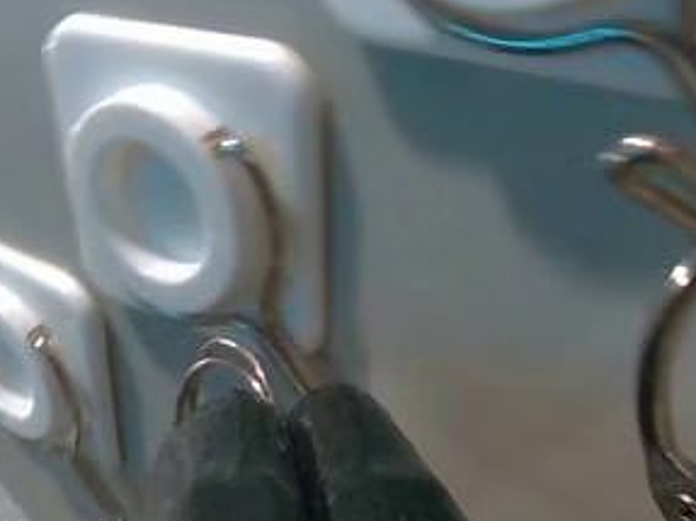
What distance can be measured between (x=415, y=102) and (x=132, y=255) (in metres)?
0.045

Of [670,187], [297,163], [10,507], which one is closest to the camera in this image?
[670,187]

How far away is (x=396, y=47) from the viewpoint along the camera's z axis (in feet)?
0.317

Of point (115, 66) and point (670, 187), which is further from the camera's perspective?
point (115, 66)

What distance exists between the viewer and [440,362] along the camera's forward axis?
111 mm

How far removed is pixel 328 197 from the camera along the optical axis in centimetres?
11.3

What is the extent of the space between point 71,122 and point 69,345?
0.129ft

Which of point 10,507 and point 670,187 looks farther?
point 10,507

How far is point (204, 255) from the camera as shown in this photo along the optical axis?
0.389 ft

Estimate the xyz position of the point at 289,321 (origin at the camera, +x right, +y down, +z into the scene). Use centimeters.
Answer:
(-0.7, 0.8, 12.3)

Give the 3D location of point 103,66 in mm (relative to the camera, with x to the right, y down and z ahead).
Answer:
(-31, -24, 123)

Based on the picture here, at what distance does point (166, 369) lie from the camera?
14.8cm

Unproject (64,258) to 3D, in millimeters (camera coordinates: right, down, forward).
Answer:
(-45, 0, 154)

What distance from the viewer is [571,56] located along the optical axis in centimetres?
8.2

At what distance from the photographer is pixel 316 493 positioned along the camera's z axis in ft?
0.255

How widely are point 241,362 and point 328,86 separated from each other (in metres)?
0.042

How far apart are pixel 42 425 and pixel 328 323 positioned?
0.221 feet

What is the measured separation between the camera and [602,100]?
0.084 metres

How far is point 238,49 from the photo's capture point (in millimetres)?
110

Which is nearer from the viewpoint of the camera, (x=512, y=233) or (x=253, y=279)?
(x=512, y=233)

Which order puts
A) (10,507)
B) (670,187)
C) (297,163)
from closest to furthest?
(670,187) → (297,163) → (10,507)

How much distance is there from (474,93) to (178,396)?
2.96 inches

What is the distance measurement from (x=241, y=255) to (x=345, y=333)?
16mm
